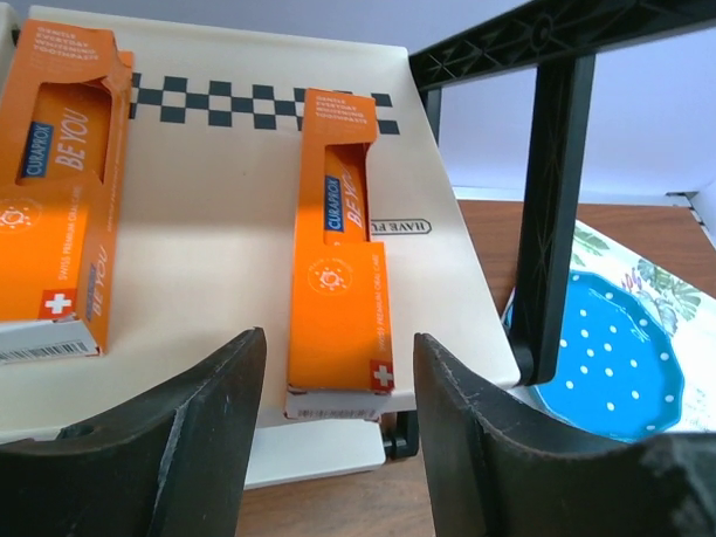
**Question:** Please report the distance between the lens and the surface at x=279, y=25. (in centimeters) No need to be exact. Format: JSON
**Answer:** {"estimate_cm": 41}

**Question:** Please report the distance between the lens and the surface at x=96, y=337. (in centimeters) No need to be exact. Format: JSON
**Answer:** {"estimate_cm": 16}

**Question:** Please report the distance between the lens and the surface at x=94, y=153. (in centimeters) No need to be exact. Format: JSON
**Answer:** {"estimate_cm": 19}

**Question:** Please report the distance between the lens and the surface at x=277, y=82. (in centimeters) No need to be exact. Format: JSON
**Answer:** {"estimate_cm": 28}

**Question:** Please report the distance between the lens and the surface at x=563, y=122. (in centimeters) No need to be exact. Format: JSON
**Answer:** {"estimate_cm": 19}

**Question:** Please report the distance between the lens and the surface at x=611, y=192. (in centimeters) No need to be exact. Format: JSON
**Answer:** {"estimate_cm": 68}

